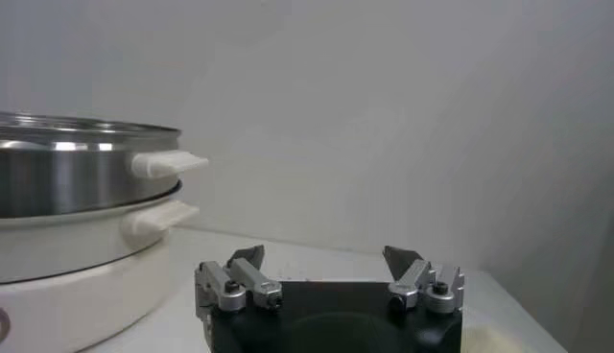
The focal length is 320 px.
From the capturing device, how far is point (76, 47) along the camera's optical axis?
66.2 centimetres

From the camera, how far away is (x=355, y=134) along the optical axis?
613 mm

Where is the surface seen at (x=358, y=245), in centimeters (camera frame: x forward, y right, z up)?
(64.9, 9.9, -13.9)

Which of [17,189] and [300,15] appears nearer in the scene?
[17,189]

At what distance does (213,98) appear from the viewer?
63.9 cm

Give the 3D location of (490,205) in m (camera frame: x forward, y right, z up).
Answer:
(0.603, 0.348, -0.054)

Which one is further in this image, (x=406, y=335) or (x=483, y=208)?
(x=483, y=208)

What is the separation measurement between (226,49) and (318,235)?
0.419m

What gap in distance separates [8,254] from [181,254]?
30.8 cm

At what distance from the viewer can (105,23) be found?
646mm

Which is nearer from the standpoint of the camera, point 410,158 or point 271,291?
point 271,291

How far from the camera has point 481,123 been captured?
58.0 centimetres

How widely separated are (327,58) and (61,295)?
0.527 meters

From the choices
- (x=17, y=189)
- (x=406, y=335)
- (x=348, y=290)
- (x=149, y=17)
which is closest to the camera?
(x=406, y=335)

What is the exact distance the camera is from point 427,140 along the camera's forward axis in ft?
1.960

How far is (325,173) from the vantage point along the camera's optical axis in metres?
0.632

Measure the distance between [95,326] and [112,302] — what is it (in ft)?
0.088

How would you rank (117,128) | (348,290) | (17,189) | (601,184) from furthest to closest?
1. (601,184)
2. (117,128)
3. (17,189)
4. (348,290)

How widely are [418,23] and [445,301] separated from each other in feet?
1.823

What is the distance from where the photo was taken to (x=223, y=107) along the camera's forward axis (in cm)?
64.0

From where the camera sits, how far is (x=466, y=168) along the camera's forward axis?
597 millimetres

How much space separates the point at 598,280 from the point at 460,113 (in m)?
0.421

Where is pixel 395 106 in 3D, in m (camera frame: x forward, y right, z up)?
(0.595, 0.161, 0.134)
